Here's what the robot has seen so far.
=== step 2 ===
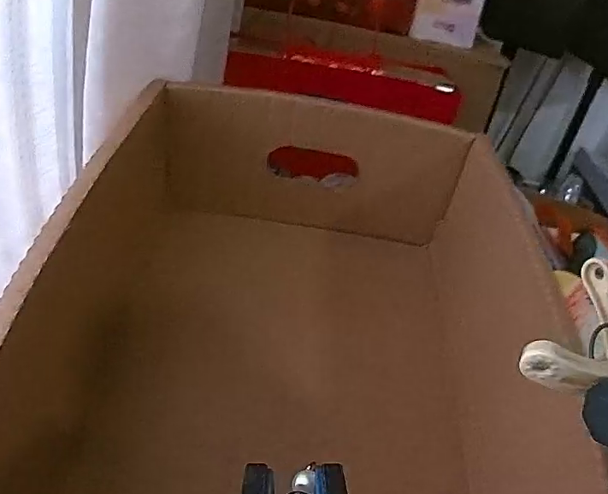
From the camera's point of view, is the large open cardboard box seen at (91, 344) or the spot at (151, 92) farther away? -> spot at (151, 92)
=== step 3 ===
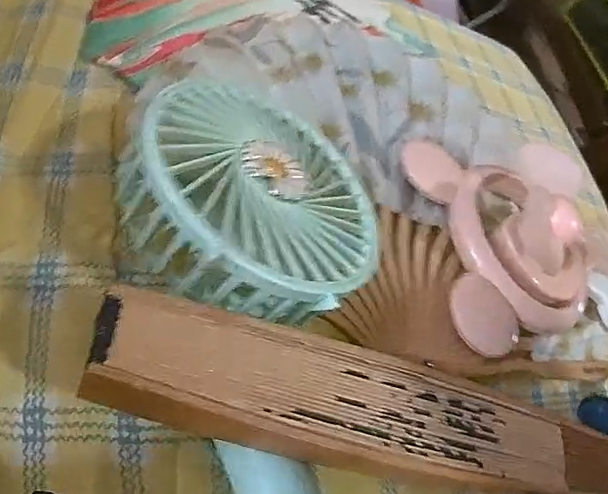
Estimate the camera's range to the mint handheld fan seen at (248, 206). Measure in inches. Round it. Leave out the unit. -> 6
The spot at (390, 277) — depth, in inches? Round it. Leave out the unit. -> 8
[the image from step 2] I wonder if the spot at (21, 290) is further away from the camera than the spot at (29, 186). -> No.
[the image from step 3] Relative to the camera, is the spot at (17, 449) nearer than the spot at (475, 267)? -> Yes.
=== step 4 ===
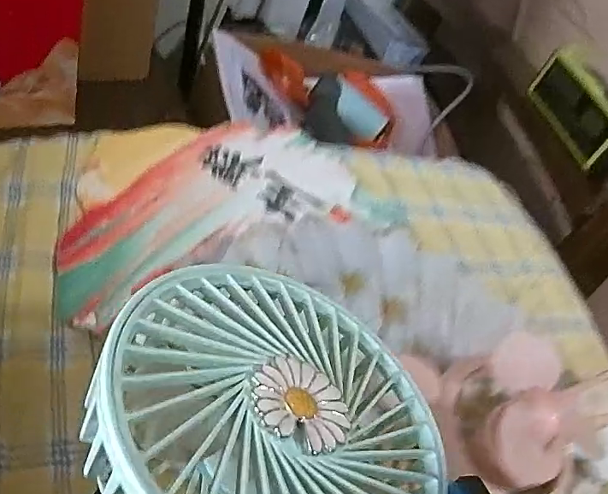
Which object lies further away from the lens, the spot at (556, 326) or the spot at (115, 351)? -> spot at (556, 326)
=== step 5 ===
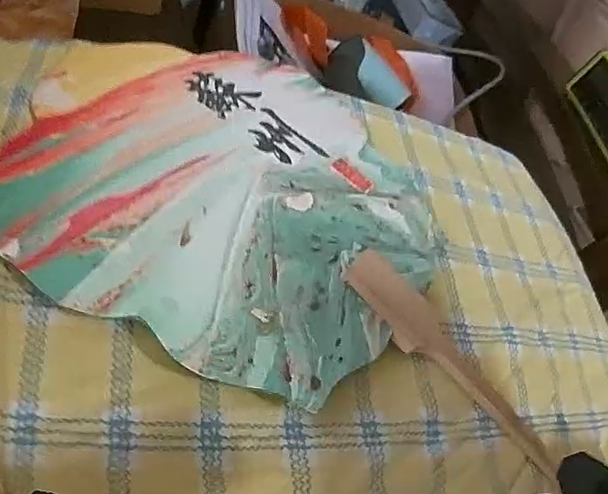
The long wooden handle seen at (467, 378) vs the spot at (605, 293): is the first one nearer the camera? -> Yes.
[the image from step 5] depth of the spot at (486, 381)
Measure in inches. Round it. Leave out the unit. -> 9
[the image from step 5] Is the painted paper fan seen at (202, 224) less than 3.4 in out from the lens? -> No.
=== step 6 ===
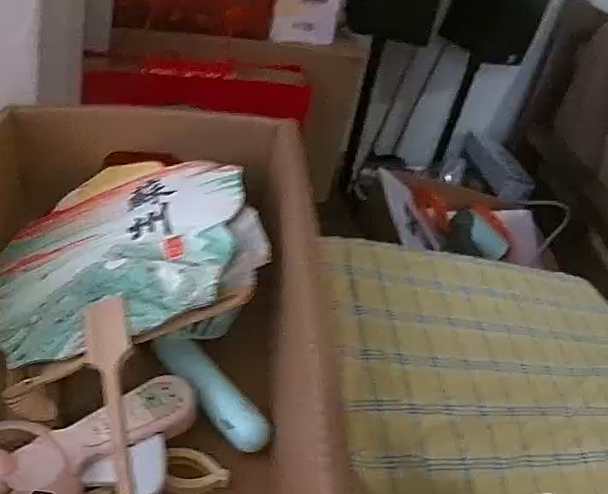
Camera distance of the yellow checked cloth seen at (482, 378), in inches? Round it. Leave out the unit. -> 16
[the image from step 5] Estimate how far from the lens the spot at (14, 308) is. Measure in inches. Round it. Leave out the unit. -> 6
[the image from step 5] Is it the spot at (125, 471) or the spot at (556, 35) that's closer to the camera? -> spot at (125, 471)
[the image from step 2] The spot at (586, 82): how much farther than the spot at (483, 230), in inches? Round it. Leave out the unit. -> 27
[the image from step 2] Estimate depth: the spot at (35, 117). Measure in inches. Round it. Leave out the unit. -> 11
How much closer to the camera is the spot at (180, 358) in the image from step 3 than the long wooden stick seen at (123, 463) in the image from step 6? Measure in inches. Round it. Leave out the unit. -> 4
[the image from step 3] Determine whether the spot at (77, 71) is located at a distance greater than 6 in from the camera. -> Yes.
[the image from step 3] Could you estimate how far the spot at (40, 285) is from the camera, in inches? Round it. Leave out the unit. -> 6
